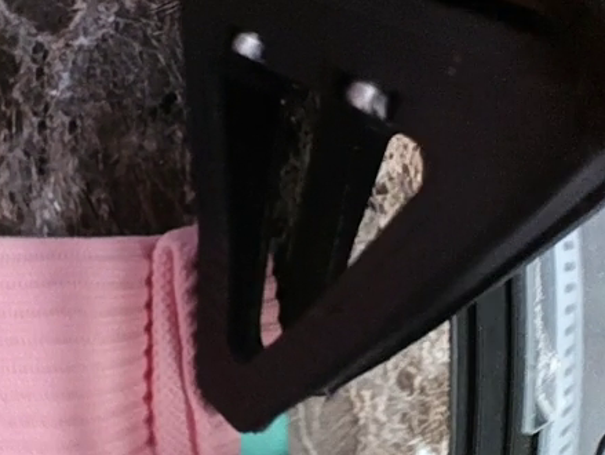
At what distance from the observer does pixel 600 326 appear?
247 mm

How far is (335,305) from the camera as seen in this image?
0.064 m

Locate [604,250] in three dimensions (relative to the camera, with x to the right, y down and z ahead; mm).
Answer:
(192, 13, 260)

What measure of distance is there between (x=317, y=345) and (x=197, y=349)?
0.029m

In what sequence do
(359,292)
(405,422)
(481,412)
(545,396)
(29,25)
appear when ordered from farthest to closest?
1. (545,396)
2. (481,412)
3. (405,422)
4. (29,25)
5. (359,292)

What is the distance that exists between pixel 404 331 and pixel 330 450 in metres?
0.074

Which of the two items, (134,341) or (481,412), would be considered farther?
(481,412)

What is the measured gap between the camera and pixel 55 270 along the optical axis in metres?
0.077

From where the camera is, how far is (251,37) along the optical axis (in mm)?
63

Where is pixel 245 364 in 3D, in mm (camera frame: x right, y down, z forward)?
(-10, 24, 79)

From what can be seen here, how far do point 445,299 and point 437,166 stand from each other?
17 millimetres

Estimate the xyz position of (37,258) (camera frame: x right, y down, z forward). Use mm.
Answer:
(-47, 5, 76)

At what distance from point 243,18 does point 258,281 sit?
0.044 metres

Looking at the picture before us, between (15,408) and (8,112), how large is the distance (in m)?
0.056

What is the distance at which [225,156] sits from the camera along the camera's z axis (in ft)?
0.241

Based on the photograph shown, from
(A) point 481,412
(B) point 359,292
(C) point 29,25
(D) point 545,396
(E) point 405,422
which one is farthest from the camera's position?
(D) point 545,396

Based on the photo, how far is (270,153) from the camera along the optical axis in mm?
79

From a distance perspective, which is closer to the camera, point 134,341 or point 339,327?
point 339,327

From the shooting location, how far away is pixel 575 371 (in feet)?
0.716

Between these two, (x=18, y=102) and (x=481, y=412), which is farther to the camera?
(x=481, y=412)

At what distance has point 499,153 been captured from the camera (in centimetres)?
4.3

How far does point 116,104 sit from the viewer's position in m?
0.092
